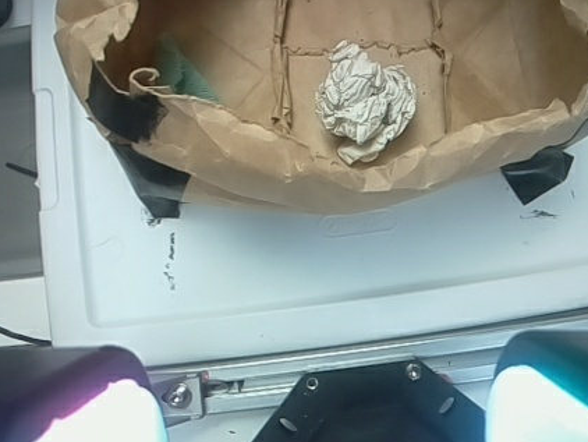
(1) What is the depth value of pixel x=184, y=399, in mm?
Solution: 292
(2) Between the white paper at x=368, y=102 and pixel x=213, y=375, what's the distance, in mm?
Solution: 195
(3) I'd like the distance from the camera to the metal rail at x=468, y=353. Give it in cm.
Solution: 28.6
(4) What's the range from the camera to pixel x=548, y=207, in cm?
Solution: 29.0
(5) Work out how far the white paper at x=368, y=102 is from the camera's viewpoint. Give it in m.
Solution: 0.265
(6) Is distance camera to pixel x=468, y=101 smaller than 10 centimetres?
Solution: no
